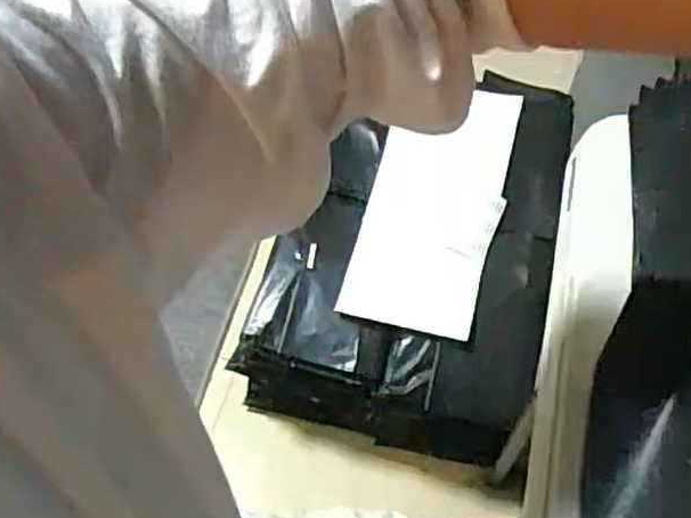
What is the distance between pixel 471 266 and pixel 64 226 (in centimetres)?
81.8

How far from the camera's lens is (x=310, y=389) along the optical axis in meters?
1.095

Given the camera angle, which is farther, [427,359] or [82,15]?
[427,359]

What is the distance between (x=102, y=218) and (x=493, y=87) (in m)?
1.046

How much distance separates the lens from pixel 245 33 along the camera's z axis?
25.3cm

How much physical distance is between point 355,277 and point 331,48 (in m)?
0.750

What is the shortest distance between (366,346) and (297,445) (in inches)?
10.14

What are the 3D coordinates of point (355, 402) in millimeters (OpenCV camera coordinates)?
(14, 211, 1089)

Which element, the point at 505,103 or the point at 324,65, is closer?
the point at 324,65

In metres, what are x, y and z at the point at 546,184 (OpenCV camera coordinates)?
(0.299, -0.111, 1.092)

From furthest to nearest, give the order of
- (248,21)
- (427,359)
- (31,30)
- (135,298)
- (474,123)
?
(474,123), (427,359), (135,298), (248,21), (31,30)

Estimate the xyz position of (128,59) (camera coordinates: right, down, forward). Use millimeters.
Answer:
(-72, -66, 244)

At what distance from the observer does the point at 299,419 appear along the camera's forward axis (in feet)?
3.933

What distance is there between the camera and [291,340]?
1018mm

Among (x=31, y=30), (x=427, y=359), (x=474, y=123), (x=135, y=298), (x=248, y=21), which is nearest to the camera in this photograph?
(x=31, y=30)

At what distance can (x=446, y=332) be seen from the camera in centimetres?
98.8

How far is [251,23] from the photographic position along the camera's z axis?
252 millimetres

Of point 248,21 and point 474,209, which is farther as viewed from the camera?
point 474,209

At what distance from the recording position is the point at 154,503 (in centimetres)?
30.2

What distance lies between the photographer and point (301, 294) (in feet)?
3.400

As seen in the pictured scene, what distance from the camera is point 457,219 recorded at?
1032mm

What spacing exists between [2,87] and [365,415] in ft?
3.009

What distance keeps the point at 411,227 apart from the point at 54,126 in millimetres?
808
